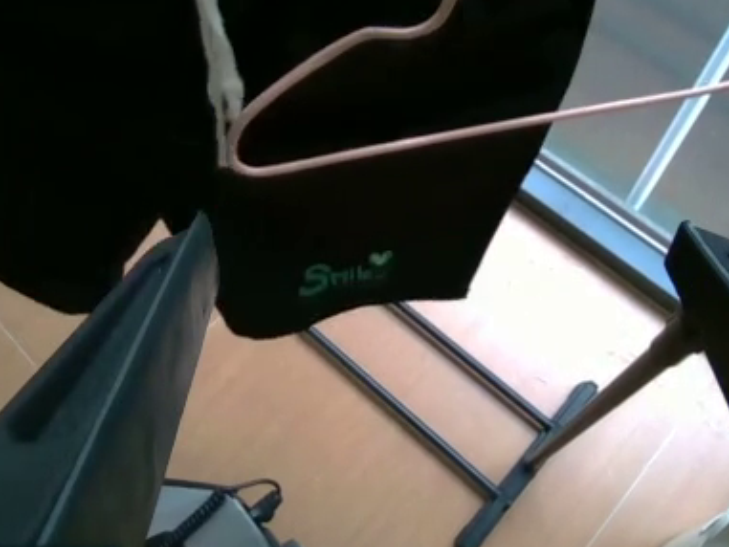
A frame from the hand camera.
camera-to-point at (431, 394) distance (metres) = 1.2
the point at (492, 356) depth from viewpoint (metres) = 1.2
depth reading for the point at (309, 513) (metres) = 1.2
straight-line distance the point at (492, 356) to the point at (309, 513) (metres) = 0.5
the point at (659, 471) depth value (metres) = 1.1
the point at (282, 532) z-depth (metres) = 1.1
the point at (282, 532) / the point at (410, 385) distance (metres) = 0.4
